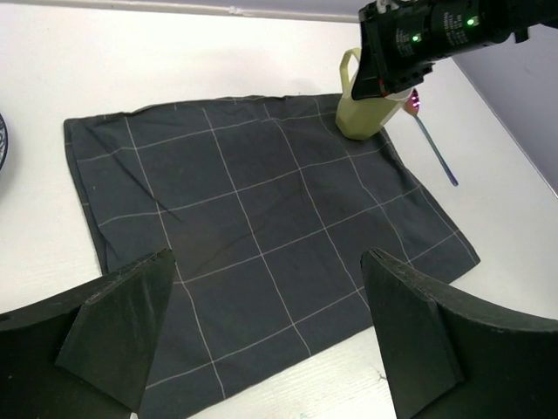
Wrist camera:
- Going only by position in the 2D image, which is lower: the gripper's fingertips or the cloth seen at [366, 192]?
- the gripper's fingertips
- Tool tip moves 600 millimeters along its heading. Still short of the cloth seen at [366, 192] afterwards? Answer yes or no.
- no
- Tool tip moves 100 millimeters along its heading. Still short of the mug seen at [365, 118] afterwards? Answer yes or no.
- yes
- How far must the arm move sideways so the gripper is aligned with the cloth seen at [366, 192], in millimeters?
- right 131 millimeters
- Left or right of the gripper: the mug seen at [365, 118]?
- right
